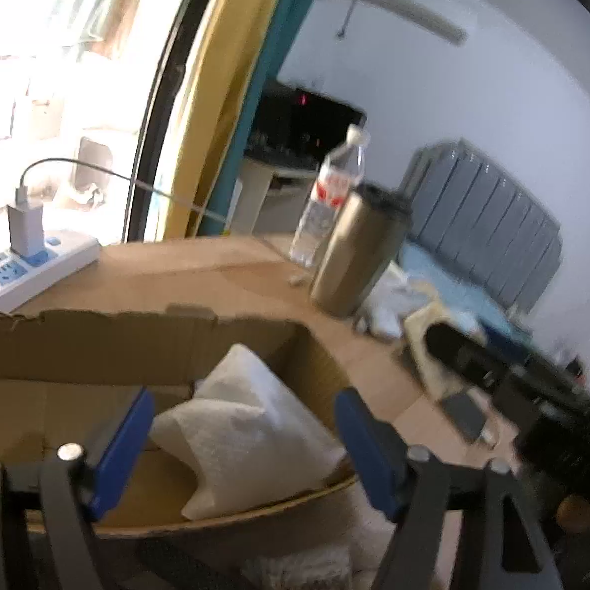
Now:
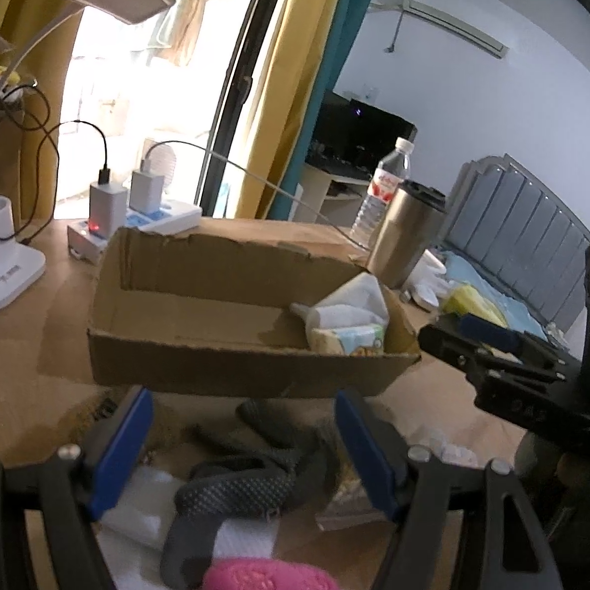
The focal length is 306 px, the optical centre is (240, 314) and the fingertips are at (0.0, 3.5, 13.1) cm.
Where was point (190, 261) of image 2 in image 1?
[54, 342]
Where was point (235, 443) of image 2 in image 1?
out of view
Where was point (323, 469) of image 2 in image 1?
out of view
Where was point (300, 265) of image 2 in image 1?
[204, 333]
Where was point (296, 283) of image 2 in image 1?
[200, 355]
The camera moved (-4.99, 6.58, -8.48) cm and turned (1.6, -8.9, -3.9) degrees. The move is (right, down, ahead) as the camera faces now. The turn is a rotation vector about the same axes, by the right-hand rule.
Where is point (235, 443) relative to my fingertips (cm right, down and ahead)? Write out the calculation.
Same point in image 1: out of view, so can't triangulate
Depth by eye ≈ 18.9 cm
Right of the camera ≈ -0.4 cm
Down from the camera ≈ 8.5 cm
Offset = (right, down, depth) − fingertips = (-0.4, 8.5, 18.9) − (0.0, 3.5, 13.1) = (-0.4, 5.0, 5.8) cm
Between the fingers? no
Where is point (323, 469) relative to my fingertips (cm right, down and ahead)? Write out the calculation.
Same point in image 1: out of view, so can't triangulate
Depth by eye ≈ 17.4 cm
Right of the camera ≈ 5.3 cm
Down from the camera ≈ 10.0 cm
Offset = (right, down, depth) − fingertips = (5.3, 10.0, 17.4) − (0.0, 3.5, 13.1) = (5.3, 6.5, 4.3) cm
Between the fingers? no
